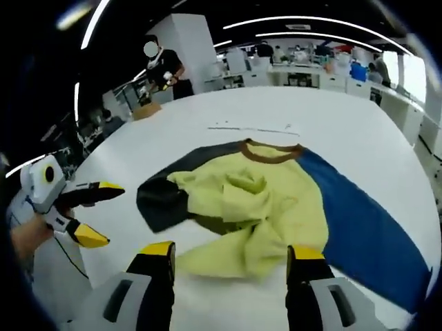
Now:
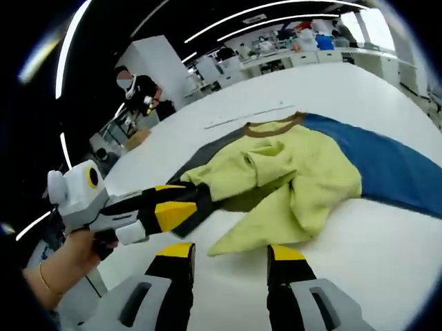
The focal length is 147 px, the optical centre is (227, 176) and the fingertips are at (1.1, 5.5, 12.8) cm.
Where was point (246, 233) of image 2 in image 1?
[200, 257]
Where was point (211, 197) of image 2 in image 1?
[187, 207]
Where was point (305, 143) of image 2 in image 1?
[291, 182]
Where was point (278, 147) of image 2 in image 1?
[260, 184]
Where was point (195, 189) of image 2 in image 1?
[177, 191]
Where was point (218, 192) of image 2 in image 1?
[194, 205]
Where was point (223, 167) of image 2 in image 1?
[205, 182]
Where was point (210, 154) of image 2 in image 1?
[202, 159]
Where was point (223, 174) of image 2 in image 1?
[202, 190]
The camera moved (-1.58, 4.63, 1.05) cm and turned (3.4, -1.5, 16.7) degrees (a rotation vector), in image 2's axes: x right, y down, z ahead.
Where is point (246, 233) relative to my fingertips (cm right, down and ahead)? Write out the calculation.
Match in image 1: (200, 257)
Lens distortion: too large to triangulate
Depth by eye ≈ 12.0 cm
Right of the camera ≈ 1.6 cm
Down from the camera ≈ 4.9 cm
From the fingertips = (right, down, depth) - fingertips = (1.6, 4.9, 12.0) - (1.1, 5.5, 12.8) = (0.5, -0.6, -0.8) cm
Between the fingers? yes
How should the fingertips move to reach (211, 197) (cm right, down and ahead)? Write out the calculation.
Match in image 1: (187, 207)
Lens distortion: small
Corrected for the turn = (187, 207) rotated by (-3.4, 1.5, -16.7) degrees = (202, 226)
Disparity in y = 226 - 197 = 29 px
Pixels from centre = 226 - 176 = 50 px
Depth = (focal length * move down - pixels from centre * move ahead) / disparity = (147 * 4.63 - 50 * 1.05) / 29 = (680.61 - 52.5) / 29 = 628.11 / 29 = 21.7 cm
Right of the camera = (x - centre x) * depth / focal length = (211 - 227) * 21.7 / 147 = -2.4 cm
Down from the camera = (y - centre y) * depth / focal length = (197 - 176) * 21.7 / 147 = 3.1 cm
From the fingertips = (right, down, depth) - fingertips = (-2.4, 3.1, 21.7) - (1.1, 5.5, 12.8) = (-3.5, -2.4, 8.9) cm
Between the fingers? no
